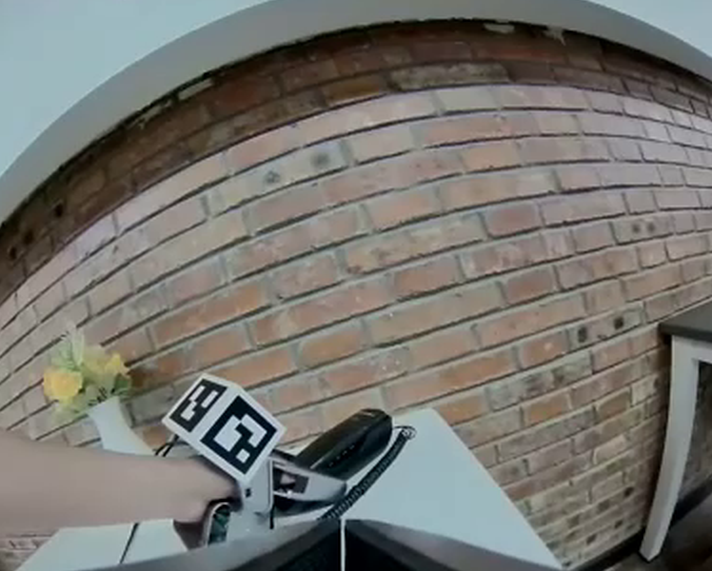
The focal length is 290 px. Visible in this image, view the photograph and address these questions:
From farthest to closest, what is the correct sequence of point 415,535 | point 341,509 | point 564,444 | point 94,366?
1. point 564,444
2. point 94,366
3. point 341,509
4. point 415,535

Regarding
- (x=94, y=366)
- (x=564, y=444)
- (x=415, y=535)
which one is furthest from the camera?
(x=564, y=444)

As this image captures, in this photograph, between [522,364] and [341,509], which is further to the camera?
[522,364]

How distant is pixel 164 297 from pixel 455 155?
0.54 meters

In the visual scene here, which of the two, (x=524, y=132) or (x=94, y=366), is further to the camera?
(x=524, y=132)

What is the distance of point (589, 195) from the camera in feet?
1.57

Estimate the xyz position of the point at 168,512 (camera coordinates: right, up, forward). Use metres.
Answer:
(-0.159, -0.177, 0.160)

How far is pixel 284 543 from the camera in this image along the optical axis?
0.07m

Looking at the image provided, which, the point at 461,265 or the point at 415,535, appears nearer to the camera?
the point at 415,535

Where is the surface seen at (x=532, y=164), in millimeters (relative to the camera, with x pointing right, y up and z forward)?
(306, 229, 478)

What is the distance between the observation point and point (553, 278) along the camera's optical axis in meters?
0.47

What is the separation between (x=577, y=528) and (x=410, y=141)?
0.92 meters

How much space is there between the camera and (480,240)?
46.7cm

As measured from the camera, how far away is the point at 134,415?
1.404 ft

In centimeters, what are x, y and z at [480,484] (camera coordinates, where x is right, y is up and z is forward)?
(13.1, -19.3, 23.0)

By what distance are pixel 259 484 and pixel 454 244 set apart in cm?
42.9

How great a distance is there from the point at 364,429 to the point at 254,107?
1.764 feet

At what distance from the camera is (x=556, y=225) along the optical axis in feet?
1.55

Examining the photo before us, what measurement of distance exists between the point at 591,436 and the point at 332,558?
0.67 meters

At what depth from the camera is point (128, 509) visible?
0.14 m

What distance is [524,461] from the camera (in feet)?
1.46

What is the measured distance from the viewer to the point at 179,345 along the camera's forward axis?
442mm

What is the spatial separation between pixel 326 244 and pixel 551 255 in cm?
38.7
